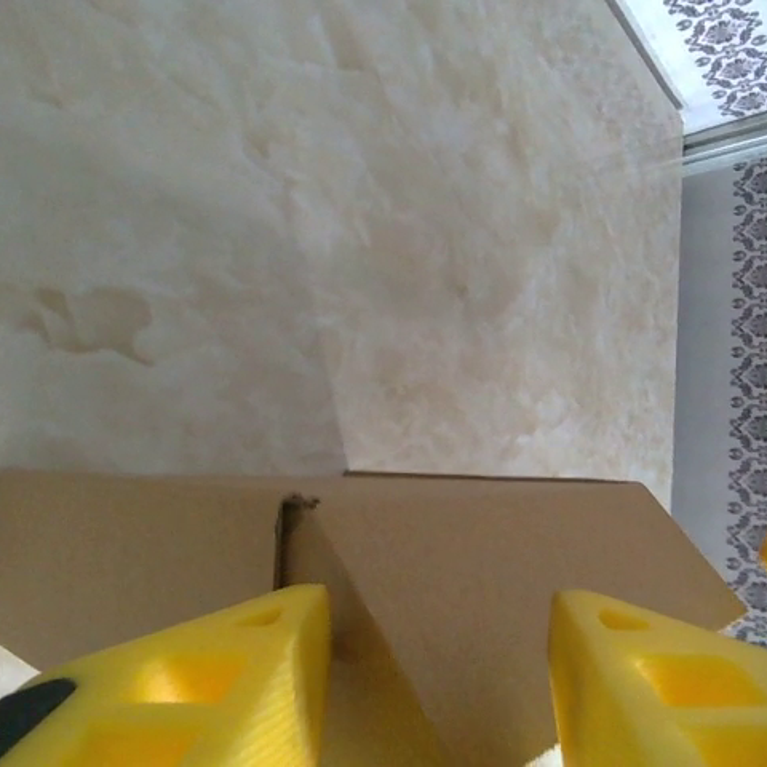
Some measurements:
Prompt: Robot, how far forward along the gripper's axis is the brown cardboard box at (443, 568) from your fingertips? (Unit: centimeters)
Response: 2.1

